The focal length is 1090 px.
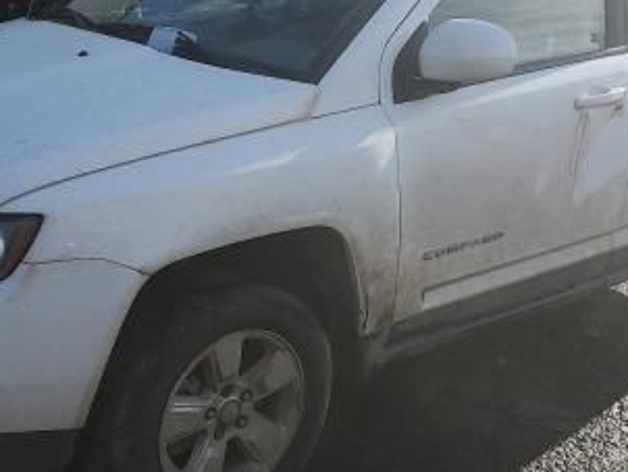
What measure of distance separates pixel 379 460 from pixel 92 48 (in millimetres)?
1628

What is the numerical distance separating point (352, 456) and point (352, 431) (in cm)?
18

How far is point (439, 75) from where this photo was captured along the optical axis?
126 inches

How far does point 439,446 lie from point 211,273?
3.92 feet

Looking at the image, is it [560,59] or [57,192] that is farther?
[560,59]

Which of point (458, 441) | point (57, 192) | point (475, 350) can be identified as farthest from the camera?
point (475, 350)

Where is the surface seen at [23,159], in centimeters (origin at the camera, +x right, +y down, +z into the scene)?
(-71, -19, 264)

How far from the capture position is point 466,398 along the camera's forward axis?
4.05 metres

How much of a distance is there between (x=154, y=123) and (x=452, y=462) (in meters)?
1.55

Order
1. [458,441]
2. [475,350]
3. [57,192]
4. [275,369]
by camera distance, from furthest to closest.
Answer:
[475,350], [458,441], [275,369], [57,192]

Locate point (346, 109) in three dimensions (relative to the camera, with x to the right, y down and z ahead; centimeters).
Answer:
(9, -36, 312)

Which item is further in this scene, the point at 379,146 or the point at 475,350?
the point at 475,350

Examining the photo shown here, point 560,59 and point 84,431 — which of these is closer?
point 84,431

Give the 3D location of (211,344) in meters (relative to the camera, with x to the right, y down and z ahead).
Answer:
(-0.27, 0.29, 2.90)

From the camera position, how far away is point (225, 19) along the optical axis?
141 inches

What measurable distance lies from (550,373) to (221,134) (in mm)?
1993

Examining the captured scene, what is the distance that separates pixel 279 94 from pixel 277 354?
0.74 metres

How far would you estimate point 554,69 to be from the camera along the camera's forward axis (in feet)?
12.2

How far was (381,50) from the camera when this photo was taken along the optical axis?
323 centimetres

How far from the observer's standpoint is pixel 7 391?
2586 mm

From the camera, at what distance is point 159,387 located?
280 cm

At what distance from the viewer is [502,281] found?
3.68 m

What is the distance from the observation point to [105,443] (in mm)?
2801
